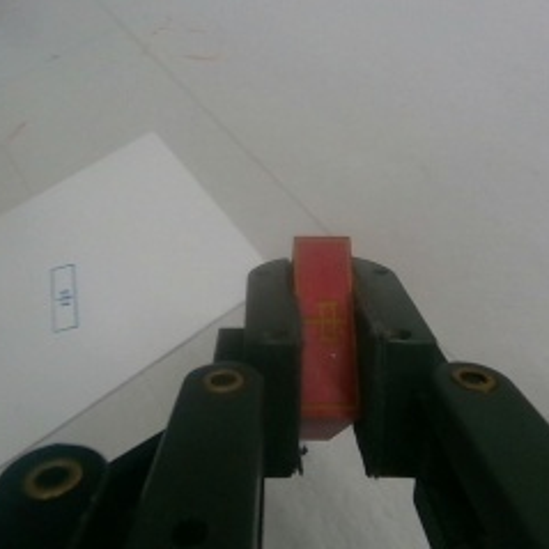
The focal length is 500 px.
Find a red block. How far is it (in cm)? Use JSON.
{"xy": [322, 253], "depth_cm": 9.8}
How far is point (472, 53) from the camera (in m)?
0.25
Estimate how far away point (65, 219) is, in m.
0.22
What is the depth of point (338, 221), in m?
0.21
